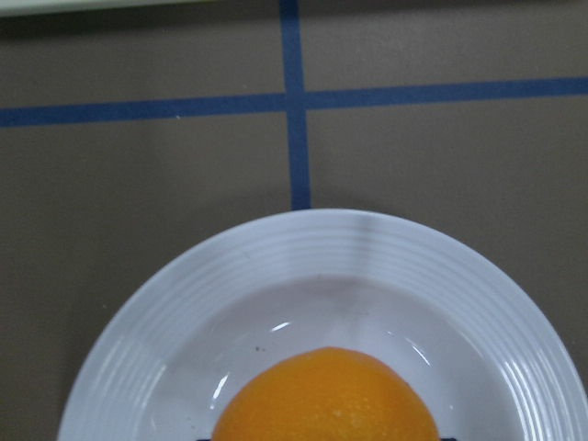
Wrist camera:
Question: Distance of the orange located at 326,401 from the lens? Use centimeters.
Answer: about 15 cm

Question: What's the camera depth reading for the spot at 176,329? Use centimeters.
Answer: about 18 cm

